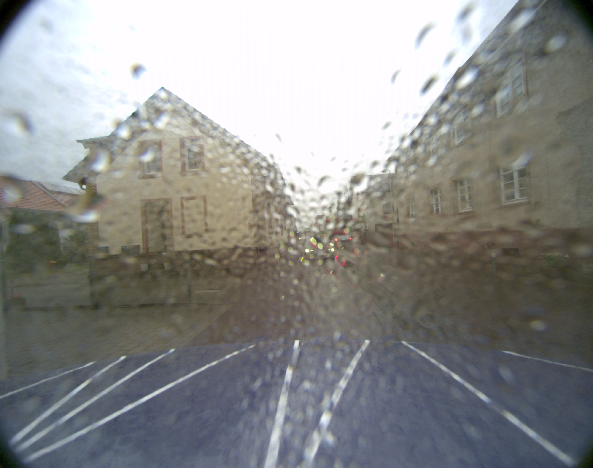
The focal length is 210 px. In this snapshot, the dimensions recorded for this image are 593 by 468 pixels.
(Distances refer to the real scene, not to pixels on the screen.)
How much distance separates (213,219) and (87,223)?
6549mm

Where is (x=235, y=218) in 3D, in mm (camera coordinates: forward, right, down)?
(10346, -3065, -871)

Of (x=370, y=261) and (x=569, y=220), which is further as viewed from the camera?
(x=370, y=261)

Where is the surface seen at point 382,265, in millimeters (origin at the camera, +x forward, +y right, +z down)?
(9880, 4028, 1398)

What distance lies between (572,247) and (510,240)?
5.36 feet

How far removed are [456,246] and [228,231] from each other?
417 inches

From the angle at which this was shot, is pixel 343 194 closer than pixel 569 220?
No

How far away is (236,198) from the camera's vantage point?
407 inches

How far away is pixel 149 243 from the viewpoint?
35.9 ft

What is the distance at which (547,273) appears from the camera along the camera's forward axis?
520 cm

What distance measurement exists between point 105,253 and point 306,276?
1043cm

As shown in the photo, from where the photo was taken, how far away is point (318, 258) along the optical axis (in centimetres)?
1165

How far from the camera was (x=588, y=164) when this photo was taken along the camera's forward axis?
15.5 feet

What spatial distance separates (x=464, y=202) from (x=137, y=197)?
617 inches

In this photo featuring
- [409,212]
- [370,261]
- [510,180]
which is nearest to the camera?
[510,180]

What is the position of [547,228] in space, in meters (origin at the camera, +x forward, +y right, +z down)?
(5.59, 6.70, -0.21)

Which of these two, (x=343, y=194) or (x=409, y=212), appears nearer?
(x=409, y=212)

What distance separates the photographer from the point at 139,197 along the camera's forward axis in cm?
1063

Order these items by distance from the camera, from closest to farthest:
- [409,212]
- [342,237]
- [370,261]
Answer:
[370,261] → [409,212] → [342,237]

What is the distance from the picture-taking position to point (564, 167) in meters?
5.18

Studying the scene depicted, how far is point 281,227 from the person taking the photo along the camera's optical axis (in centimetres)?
1686

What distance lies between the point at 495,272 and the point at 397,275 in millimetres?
2965

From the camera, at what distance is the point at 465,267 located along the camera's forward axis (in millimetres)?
7962
